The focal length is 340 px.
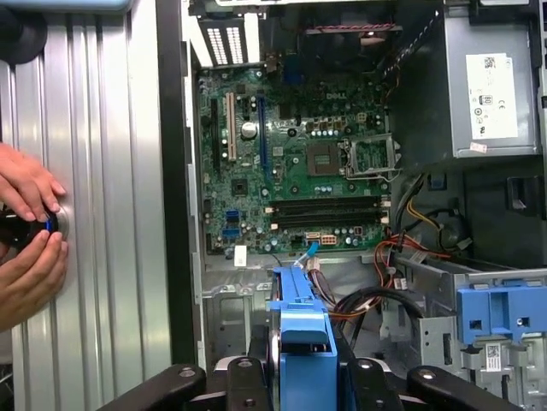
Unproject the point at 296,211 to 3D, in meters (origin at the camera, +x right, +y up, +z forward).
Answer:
(0.029, -0.002, 0.437)

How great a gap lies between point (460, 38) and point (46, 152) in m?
0.510

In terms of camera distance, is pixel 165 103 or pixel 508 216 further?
pixel 508 216

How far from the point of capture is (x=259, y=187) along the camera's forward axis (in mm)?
440

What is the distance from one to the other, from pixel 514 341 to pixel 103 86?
1.800 feet

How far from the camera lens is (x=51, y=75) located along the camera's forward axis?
0.454m

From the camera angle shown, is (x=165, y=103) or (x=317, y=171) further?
(x=317, y=171)

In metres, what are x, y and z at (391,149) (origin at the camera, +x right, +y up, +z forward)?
(0.148, 0.076, 0.422)

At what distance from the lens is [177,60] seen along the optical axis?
286 millimetres

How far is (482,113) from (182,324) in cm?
32.5

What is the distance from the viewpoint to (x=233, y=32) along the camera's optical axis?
1.168 feet

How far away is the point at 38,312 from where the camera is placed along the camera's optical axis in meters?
0.452

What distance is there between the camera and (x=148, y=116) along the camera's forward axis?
1.501 feet

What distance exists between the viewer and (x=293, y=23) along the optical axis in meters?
0.316

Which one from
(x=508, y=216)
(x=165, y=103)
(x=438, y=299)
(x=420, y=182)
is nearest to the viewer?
(x=165, y=103)

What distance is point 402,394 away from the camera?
10.5cm

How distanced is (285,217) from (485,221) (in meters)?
0.246

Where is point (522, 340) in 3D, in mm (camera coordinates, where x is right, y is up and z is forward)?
(222, -116, 297)

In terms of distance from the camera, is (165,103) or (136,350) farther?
(136,350)

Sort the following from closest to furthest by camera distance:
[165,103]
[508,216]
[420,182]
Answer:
[165,103] → [508,216] → [420,182]

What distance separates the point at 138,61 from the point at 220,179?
0.202 meters

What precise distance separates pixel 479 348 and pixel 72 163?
51.6cm

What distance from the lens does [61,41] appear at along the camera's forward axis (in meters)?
0.455
